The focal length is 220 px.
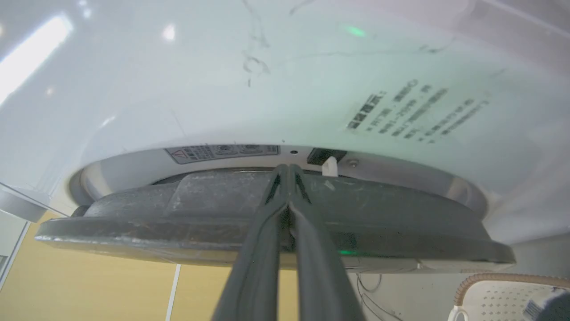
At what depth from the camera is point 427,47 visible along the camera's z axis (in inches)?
2.64

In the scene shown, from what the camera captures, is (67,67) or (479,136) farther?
(479,136)

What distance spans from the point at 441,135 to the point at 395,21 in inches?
2.52

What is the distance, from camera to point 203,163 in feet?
0.534

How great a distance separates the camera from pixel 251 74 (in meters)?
0.076

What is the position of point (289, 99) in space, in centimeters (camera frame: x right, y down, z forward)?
(0.2, -2.3, 8.5)

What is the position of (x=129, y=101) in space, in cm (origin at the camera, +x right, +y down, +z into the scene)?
(-6.3, -2.3, 8.8)

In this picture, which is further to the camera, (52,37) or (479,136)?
(479,136)

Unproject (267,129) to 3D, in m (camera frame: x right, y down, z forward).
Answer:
(-0.008, -0.013, 0.101)

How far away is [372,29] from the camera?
63 millimetres

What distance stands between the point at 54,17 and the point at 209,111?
5.2cm

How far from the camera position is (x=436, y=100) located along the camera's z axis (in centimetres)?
8.4

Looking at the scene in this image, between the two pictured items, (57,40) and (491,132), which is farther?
(491,132)

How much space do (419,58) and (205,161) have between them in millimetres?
141

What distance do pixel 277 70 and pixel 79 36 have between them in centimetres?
6.2

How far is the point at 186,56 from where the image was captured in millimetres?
70

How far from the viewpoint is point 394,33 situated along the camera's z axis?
0.064m

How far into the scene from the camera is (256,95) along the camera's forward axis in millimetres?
84

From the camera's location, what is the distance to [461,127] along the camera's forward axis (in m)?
0.097

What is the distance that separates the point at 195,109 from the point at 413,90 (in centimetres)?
8.6
